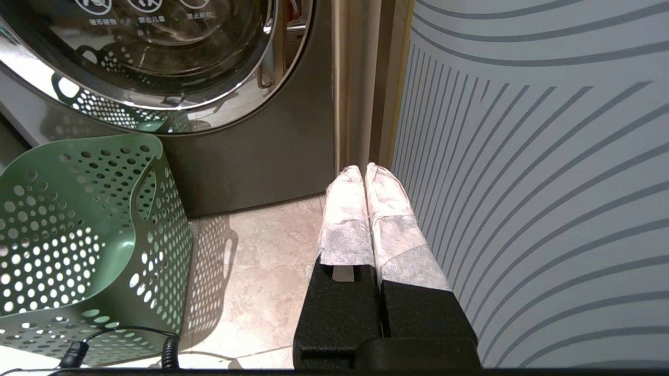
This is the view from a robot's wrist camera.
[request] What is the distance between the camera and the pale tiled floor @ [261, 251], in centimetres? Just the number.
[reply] 83.9
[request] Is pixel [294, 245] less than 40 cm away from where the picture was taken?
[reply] Nope.
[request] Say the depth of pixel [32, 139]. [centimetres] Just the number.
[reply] 67.2
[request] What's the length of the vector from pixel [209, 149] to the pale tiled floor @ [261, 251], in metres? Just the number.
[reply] 0.277
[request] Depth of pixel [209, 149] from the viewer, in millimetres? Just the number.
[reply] 741
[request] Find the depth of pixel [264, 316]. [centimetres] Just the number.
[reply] 73.2
